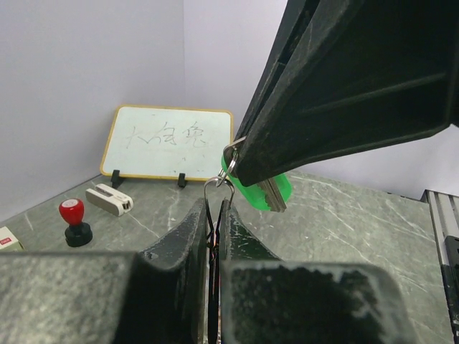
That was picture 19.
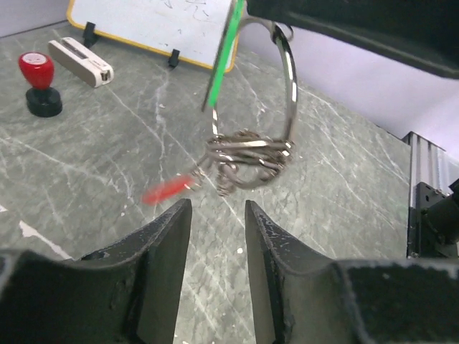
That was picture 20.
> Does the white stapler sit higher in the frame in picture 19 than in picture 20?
no
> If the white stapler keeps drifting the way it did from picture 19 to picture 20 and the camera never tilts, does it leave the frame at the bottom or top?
top
